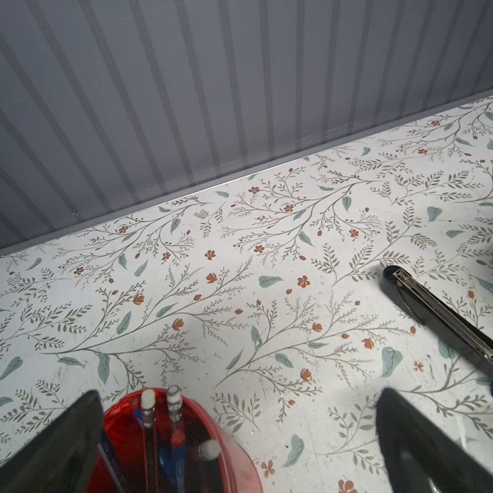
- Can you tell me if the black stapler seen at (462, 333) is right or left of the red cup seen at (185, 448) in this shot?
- Right
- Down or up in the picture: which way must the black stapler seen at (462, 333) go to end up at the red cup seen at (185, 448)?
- Down
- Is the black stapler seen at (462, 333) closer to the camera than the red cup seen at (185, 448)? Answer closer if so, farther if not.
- Farther
